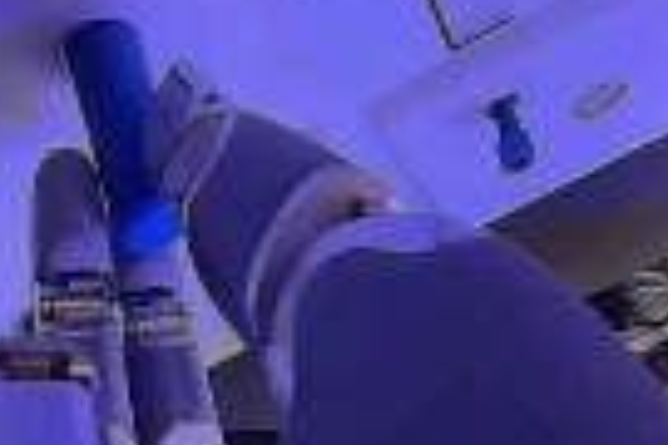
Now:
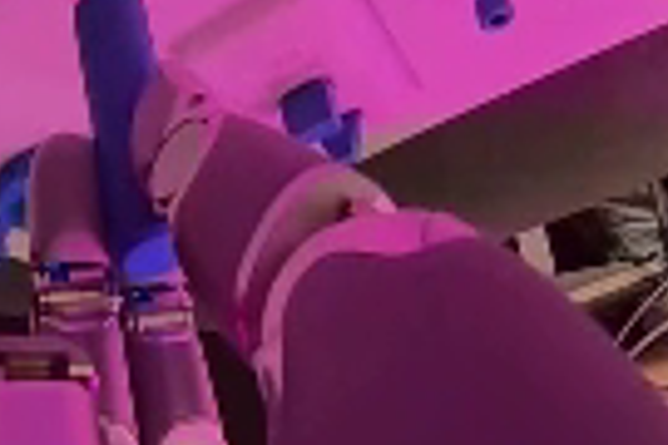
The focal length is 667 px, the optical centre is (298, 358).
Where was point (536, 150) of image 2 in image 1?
[553, 251]
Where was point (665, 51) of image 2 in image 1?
out of view
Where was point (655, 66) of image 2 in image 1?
out of view
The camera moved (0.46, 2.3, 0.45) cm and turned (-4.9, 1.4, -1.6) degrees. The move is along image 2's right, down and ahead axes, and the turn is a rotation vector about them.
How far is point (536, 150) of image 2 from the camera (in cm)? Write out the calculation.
Same point in image 1: (553, 251)
Lens distortion: too large to triangulate
Depth by eye ≈ 45.1 cm
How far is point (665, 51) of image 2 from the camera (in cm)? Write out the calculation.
Same point in image 1: out of view, so can't triangulate
Depth by eye ≈ 34.8 cm
